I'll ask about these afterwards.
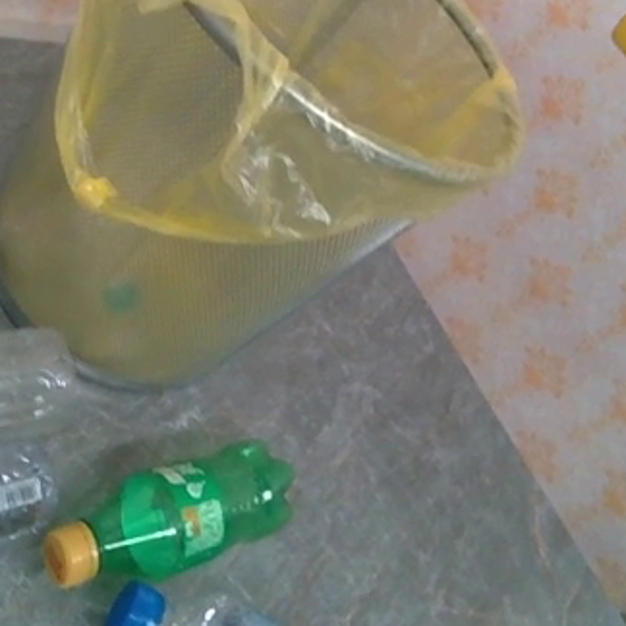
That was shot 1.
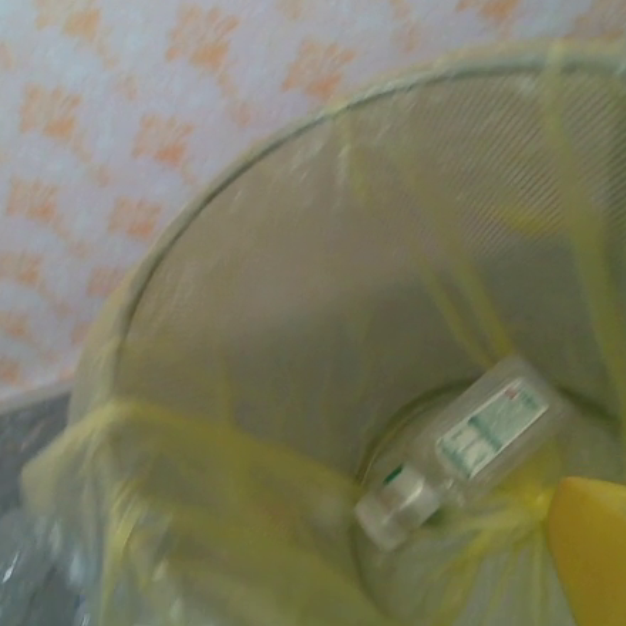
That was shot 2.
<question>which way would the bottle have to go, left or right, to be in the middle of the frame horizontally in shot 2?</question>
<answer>left</answer>
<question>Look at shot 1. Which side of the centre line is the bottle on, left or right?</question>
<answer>left</answer>
